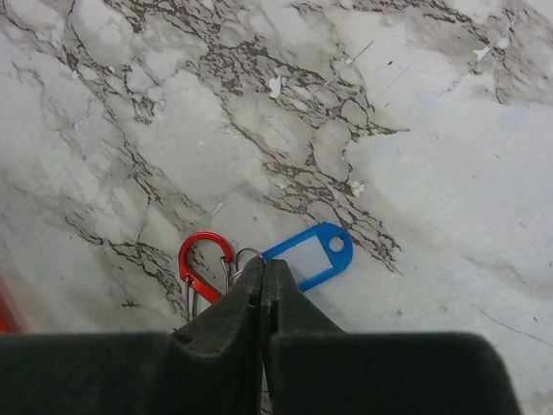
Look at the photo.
How far does the camera sit from the surface at (452, 223)? [inches] Answer: 6.0
Measure how far the surface at (452, 223) and the surface at (473, 22) are from each other. [inches] Answer: 3.3
Where along the depth axis is the surface at (519, 75), counting from the camera? [inches] Answer: 6.0
In three-dimensional space, how far apart are the surface at (148, 261) and the surface at (329, 121)? [inches] Answer: 3.9
how far away is the surface at (473, 22) from the camera in this shot
[inches] Answer: 6.2
